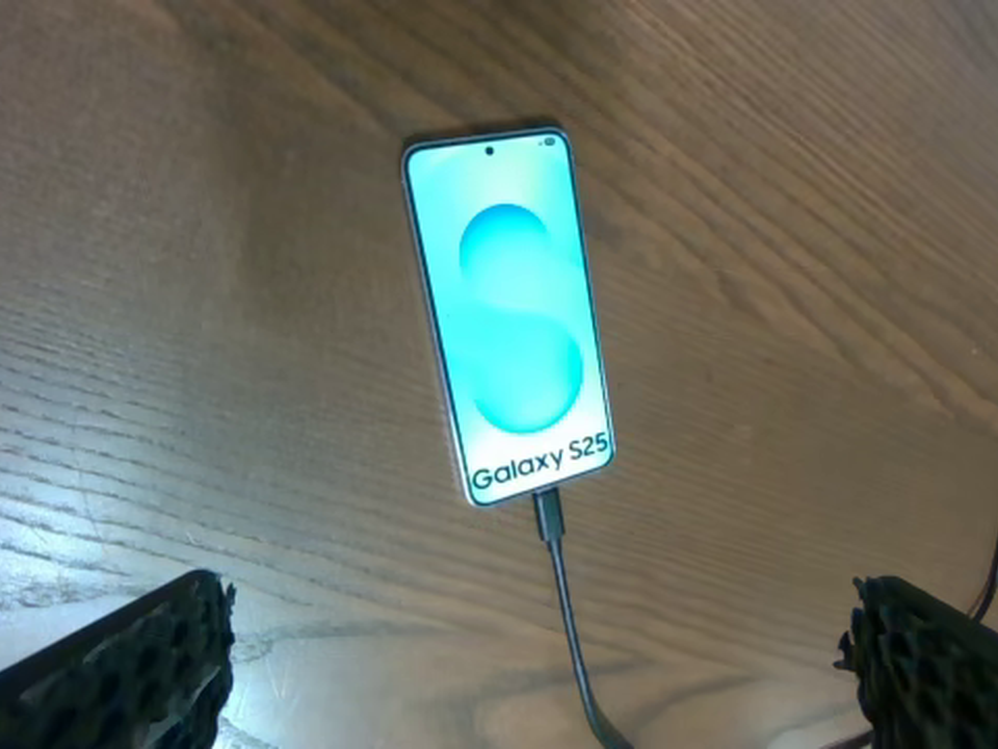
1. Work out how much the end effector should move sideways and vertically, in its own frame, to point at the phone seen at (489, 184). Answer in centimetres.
left: 1.9, then up: 2.4
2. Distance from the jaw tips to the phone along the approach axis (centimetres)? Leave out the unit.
19.7
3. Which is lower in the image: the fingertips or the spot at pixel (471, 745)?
the spot at pixel (471, 745)
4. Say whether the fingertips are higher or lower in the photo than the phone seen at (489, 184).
lower
